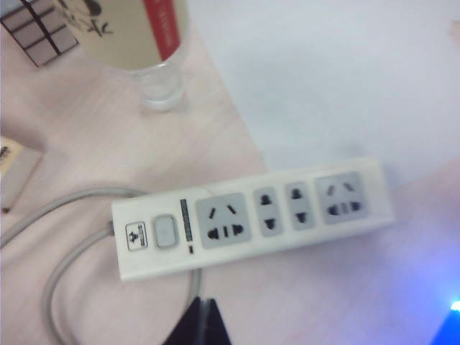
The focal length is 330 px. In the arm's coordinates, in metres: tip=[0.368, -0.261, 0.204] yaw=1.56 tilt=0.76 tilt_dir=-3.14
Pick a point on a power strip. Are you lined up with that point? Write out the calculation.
Power strip: at (216, 223)
Going straight down, the gripper lands at: (225, 275)
Offset right in the picture: about -0.005 m
Offset up in the picture: about 0.037 m
Picture right, in the arm's axes = (cos(yaw), sin(yaw)) = (cos(1.56), sin(1.56)) = (0.011, 1.000)
Picture up, in the arm's axes = (-sin(yaw), cos(yaw)) = (-1.000, 0.011)
Move = offset right * picture right + offset up * picture up = -0.005 * (0.011, 1.000) + 0.037 * (-1.000, 0.011) = (-0.037, -0.005) m
Target = tip + move = (0.368, -0.261) + (-0.037, -0.005) = (0.331, -0.266) m
Length of the move = sqrt((-0.037)^2 + (-0.005)^2) = 0.037 m
Lined up (within 0.02 m)? 0.037 >= 0.02, so no
